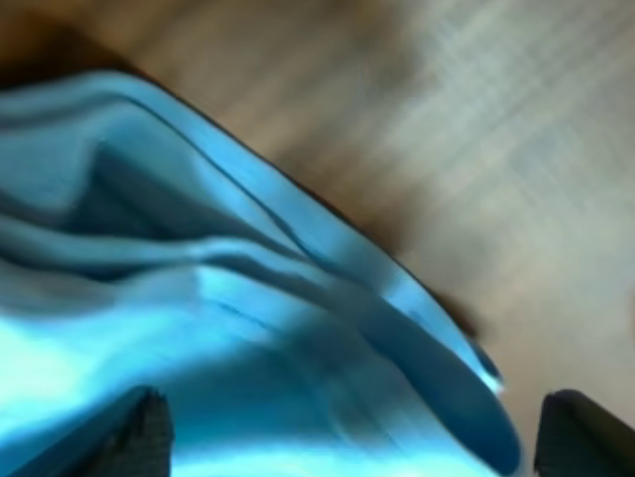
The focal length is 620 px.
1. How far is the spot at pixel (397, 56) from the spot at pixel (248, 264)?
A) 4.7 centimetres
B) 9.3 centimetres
A
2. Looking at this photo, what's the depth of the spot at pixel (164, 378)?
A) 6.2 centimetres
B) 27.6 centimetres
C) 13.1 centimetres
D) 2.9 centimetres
C
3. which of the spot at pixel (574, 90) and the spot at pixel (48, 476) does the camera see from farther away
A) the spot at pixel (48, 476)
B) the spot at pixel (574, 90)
B
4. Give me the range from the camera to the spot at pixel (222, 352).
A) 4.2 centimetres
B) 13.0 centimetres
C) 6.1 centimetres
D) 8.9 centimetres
B
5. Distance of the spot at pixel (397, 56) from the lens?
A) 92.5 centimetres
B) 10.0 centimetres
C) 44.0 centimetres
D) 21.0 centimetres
B
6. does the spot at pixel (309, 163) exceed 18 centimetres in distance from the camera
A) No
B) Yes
A
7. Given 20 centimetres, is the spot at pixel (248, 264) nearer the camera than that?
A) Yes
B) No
A
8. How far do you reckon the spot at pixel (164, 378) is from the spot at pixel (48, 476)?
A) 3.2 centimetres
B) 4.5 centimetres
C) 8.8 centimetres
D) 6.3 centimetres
D
